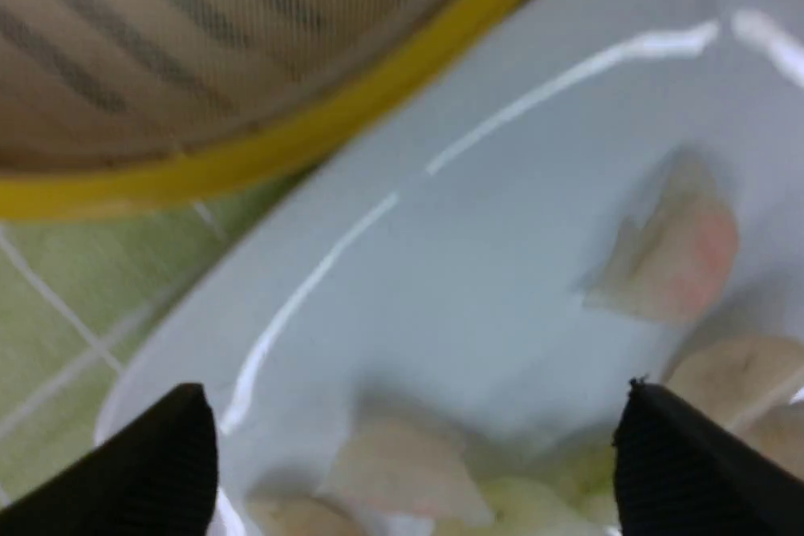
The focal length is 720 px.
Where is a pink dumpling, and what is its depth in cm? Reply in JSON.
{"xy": [681, 260], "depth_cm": 20.0}
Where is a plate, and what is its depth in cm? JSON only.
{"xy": [496, 280], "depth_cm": 19.4}
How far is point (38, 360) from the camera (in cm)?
19.0
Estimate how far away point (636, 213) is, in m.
0.20
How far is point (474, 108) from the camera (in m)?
0.18
